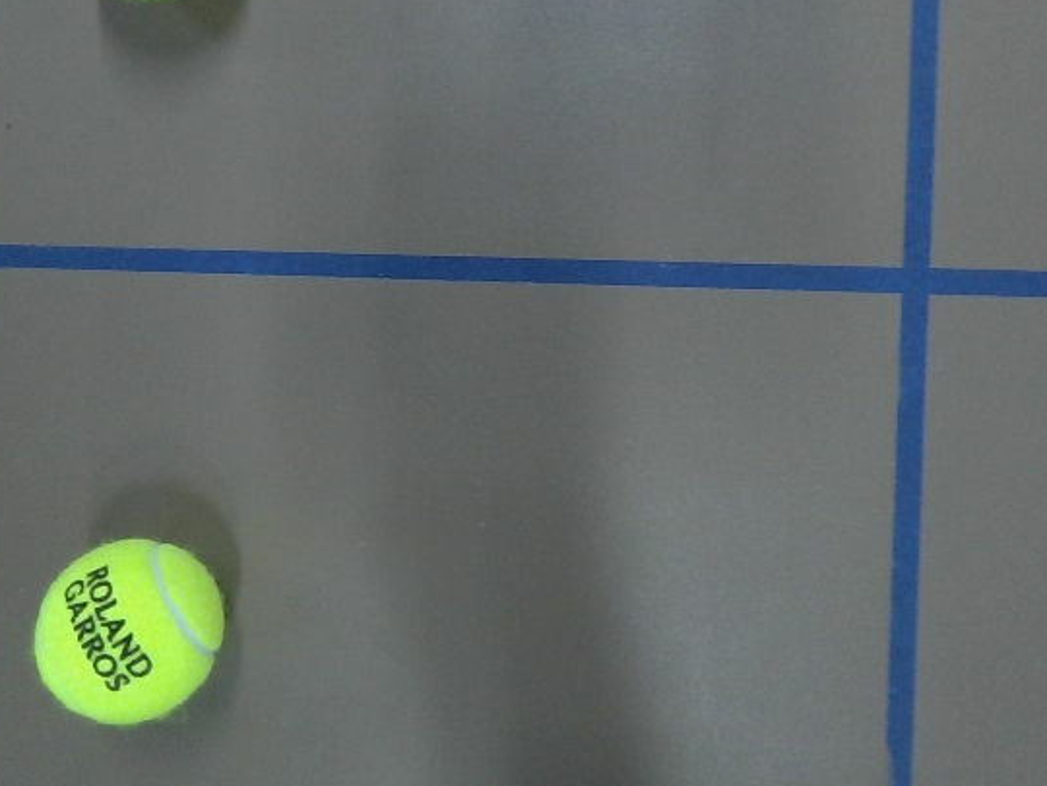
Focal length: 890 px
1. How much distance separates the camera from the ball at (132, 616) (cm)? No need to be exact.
Roughly 33 centimetres.
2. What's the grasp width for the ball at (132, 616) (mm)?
67 millimetres, roughly.
